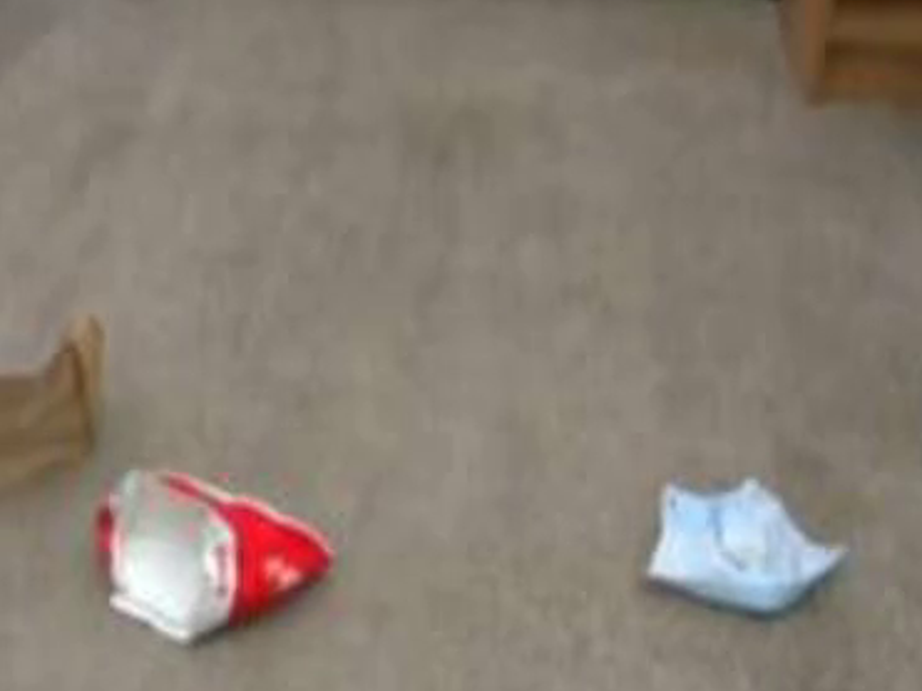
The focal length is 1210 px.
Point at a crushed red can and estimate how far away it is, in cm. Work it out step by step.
Pixel: (202, 558)
Endpoints: (101, 512), (279, 601)
Apparent size = √((279 - 101)² + (601 - 512)²) = 199 px
Physical size ≈ 13.5 cm
Depth = focal length · physical size / apparent size = 1210 · 13.5 / 199 = 82.1 cm
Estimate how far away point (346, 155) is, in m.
1.34
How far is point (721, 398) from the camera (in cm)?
100.6
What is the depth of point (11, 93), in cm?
146.3
